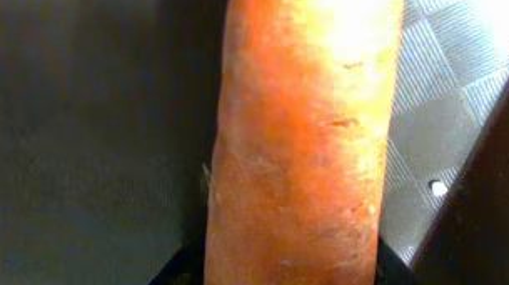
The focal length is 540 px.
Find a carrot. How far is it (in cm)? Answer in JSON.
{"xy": [316, 2], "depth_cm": 5.8}
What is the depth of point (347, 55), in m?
0.061
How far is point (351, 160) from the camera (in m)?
0.066
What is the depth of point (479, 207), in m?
0.085
